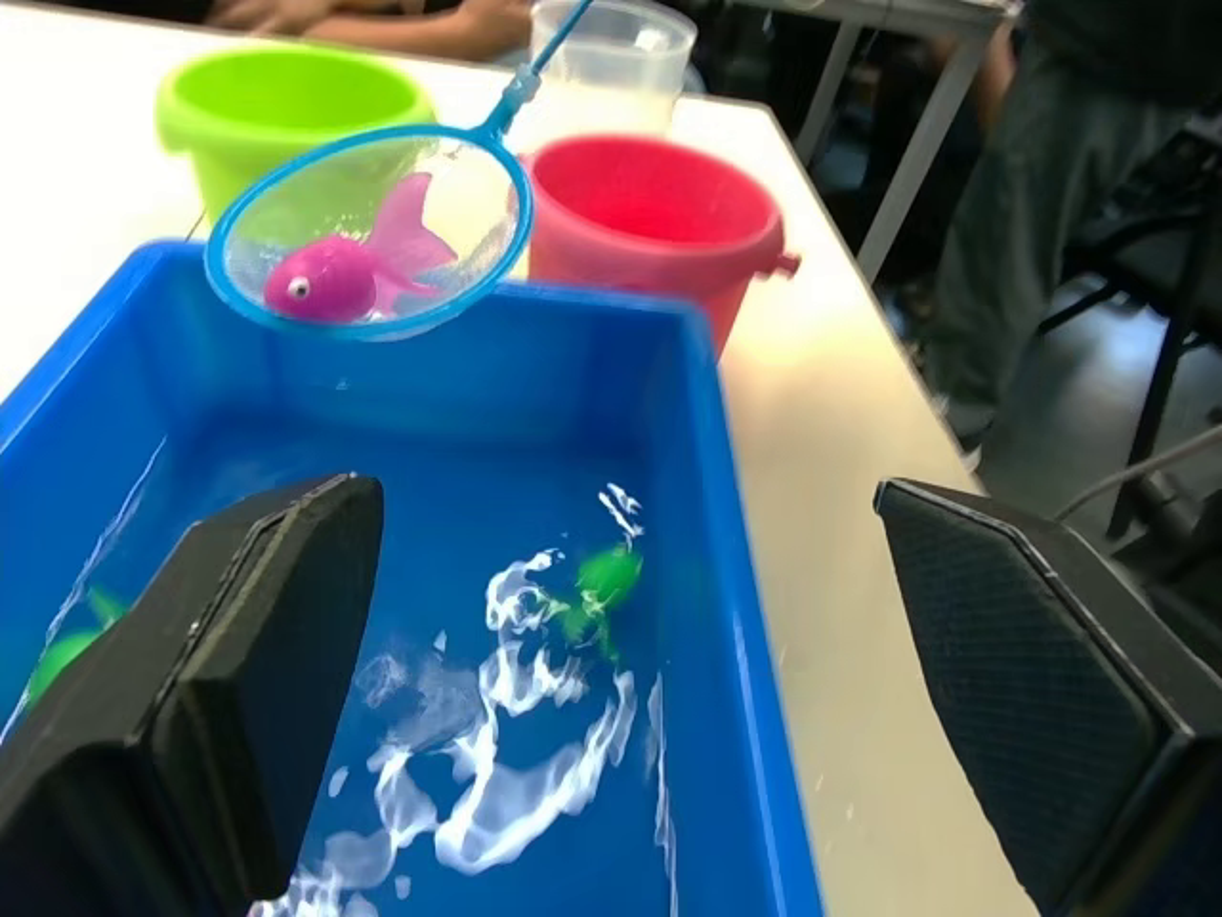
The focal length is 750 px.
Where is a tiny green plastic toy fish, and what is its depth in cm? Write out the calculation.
Pixel: (608, 574)
Opposite edges: (586, 641), (610, 551)
Apparent size = √((610 − 586)² + (641 − 551)²) = 93 px
Actual size ≈ 2.9 cm
Distance = focal length × actual size / apparent size = 750 × 2.9 / 93 = 23.4 cm
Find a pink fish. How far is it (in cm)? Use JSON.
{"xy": [337, 277], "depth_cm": 18.4}
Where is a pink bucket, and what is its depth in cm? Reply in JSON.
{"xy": [642, 214], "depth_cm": 34.8}
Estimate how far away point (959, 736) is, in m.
0.081
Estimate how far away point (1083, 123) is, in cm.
95.7
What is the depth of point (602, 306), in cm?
24.6
